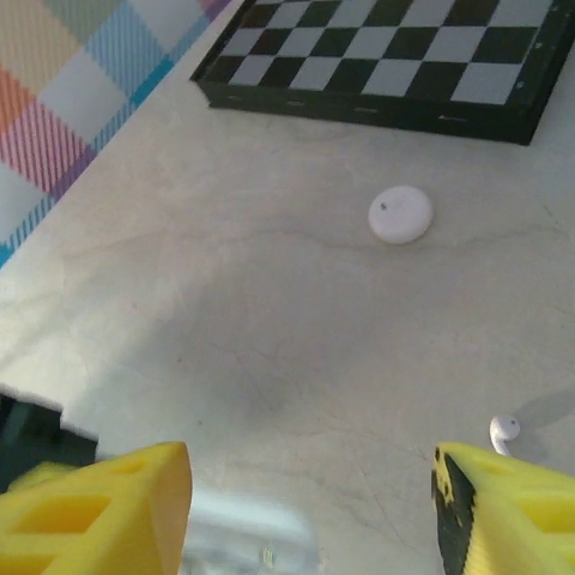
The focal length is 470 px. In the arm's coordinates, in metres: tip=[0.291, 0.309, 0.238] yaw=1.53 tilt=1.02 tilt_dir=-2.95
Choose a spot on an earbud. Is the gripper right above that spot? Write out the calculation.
Earbud: pixel (504, 428)
Where the gripper would land: (447, 526)
Offset right in the image ≈ 0.042 m
Offset up in the image ≈ 0.051 m
Image right, in the arm's axes = (cos(yaw), sin(yaw)) = (cos(1.53), sin(1.53)) = (0.041, 0.999)
Image up, in the arm's axes = (-sin(yaw), cos(yaw)) = (-0.999, 0.041)
Move = offset right · image right + offset up · image up = 0.042 · (0.041, 0.999) + 0.051 · (-0.999, 0.041) = (-0.049, 0.044) m
Target = tip + move = (0.291, 0.309) + (-0.049, 0.044) = (0.242, 0.353) m
Length of the move = √((-0.049)² + 0.044²) = 0.066 m
Lined up (within 0.02 m)? 0.066 ≥ 0.02, so no
